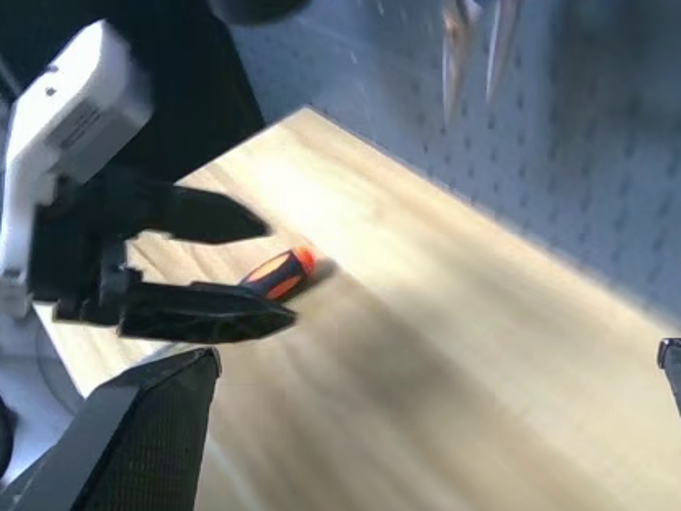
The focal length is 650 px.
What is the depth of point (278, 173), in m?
0.550
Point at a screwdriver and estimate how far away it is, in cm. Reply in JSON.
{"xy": [280, 268], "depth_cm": 44.0}
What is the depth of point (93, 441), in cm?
7.2
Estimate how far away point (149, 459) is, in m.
0.078
